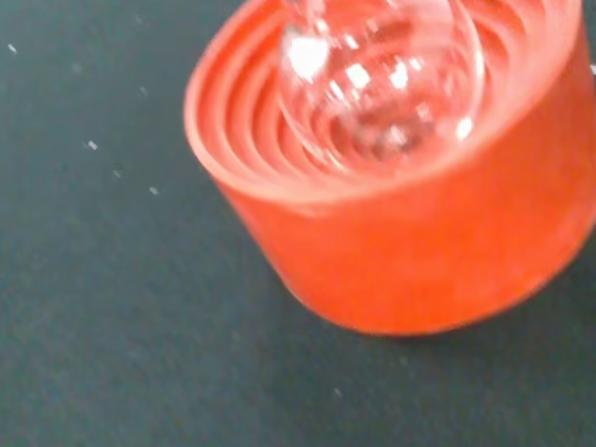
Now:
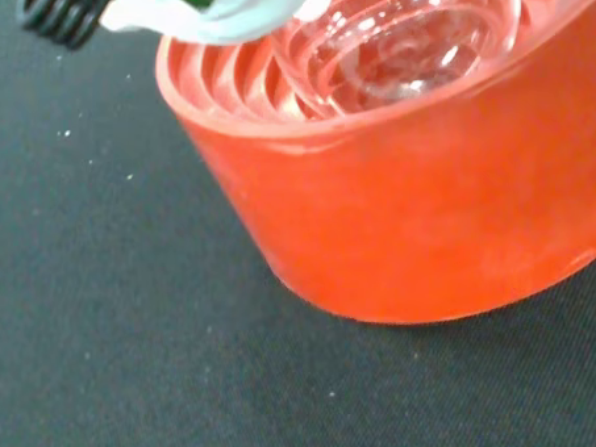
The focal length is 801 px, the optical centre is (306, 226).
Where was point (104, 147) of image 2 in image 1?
[128, 160]
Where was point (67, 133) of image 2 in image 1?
[93, 145]
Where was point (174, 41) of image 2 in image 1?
[199, 101]
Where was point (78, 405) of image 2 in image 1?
[128, 397]
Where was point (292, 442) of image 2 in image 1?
[307, 430]
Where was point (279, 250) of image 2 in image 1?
[292, 276]
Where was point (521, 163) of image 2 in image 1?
[484, 223]
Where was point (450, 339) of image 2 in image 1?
[430, 347]
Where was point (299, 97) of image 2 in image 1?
[304, 146]
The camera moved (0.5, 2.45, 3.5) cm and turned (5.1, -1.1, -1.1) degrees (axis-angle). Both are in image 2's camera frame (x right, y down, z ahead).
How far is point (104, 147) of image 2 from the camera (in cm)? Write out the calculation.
Match in image 1: (128, 160)
Lens distortion: small
Without the rotation = (128, 160) rotated by (-5.1, 1.1, 1.1) degrees = (145, 228)
Parallax in y = 228 - 147 = 81 px
Pixels from centre = 228 - 226 = 2 px
Depth = (focal length * move down - pixels from centre * move ahead) / parallax = (801 * 2.45 - 2 * 3.5) / 81 = (1962.45 - 7) / 81 = 1955.45 / 81 = 24.1 cm
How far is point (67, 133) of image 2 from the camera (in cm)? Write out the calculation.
Match in image 1: (93, 145)
Lens distortion: small
Without the rotation = (93, 145) rotated by (-5.1, 1.1, 1.1) degrees = (111, 213)
Parallax in y = 213 - 133 = 80 px
Pixels from centre = 213 - 226 = -13 px
Depth = (focal length * move down - pixels from centre * move ahead) / parallax = (801 * 2.45 - (-13) * 3.5) / 80 = (1962.45 - (-45.5)) / 80 = 2007.95 / 80 = 25.1 cm
